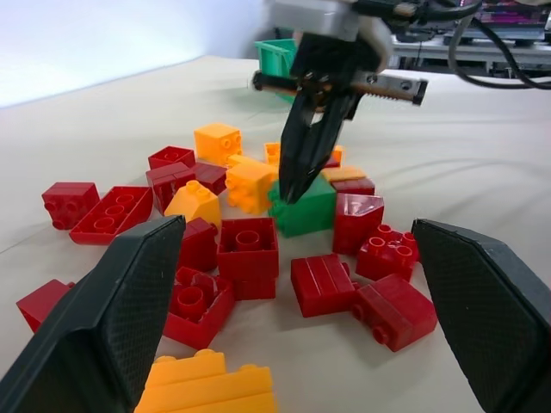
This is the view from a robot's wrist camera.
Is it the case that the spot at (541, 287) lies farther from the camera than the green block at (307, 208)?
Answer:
No
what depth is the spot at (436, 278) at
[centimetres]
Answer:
About 9.0 centimetres
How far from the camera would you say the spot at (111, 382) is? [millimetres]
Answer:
About 62 millimetres
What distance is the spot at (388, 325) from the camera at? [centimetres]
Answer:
About 15.7 centimetres
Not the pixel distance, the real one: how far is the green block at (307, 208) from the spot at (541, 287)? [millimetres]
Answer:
About 172 millimetres
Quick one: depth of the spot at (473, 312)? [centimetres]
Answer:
About 7.2 centimetres
